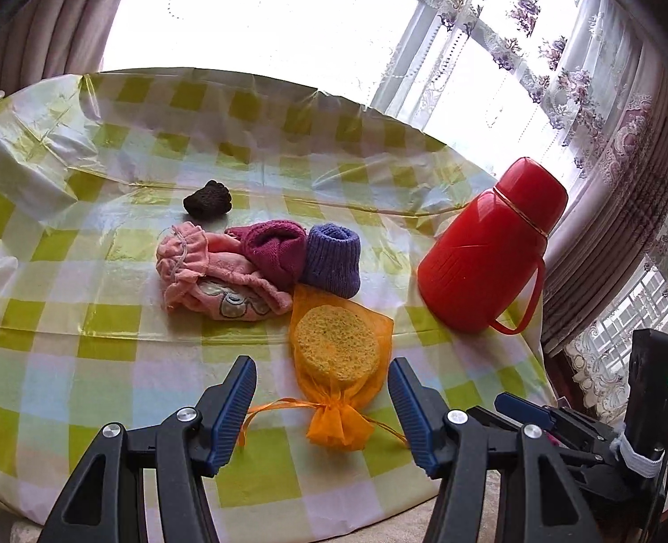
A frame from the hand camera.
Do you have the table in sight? Yep.
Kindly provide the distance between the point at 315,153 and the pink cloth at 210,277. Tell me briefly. As the crow flies, the point at 315,153 to the pink cloth at 210,277 is 378 millimeters.
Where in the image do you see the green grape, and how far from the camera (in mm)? I can't answer that: there isn't a green grape in the photo.
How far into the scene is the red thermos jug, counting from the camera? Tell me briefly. The red thermos jug has a depth from the camera of 276 millimeters.
